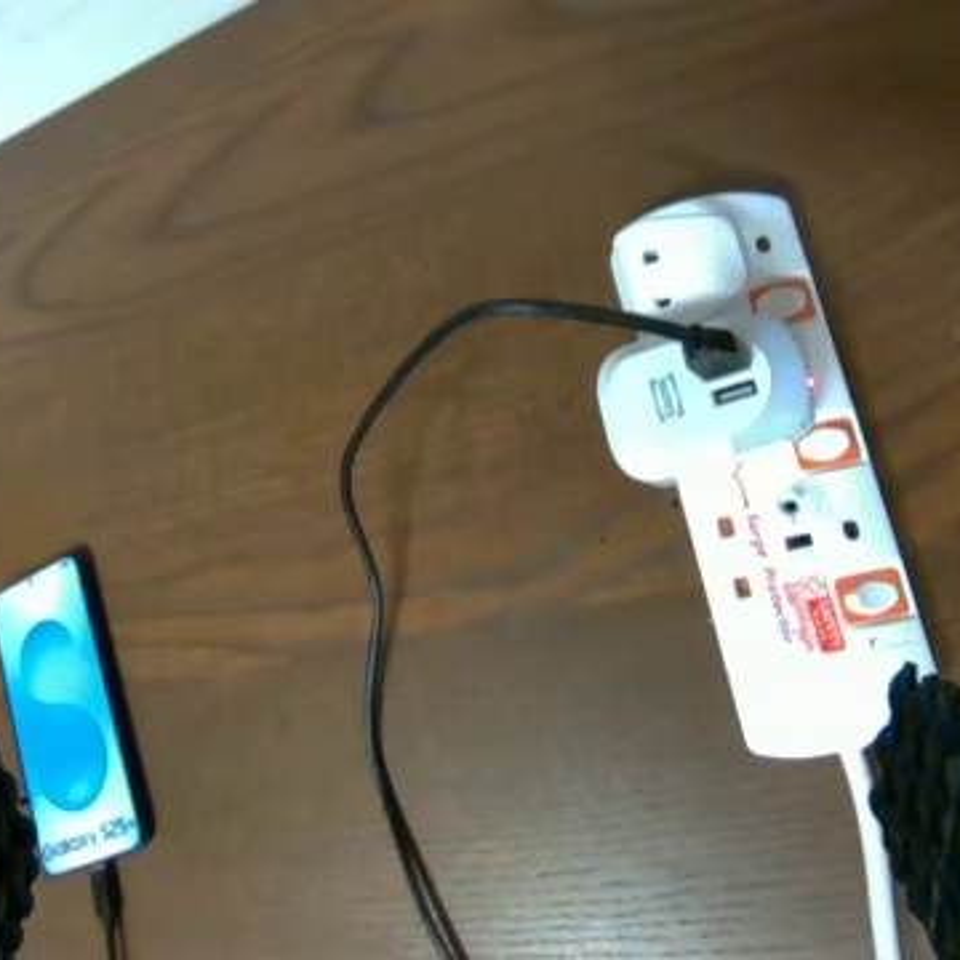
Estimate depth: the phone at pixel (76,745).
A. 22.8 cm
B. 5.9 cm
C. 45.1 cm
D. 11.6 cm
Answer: C. 45.1 cm
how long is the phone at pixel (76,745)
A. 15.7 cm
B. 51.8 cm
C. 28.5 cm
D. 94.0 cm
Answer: A. 15.7 cm
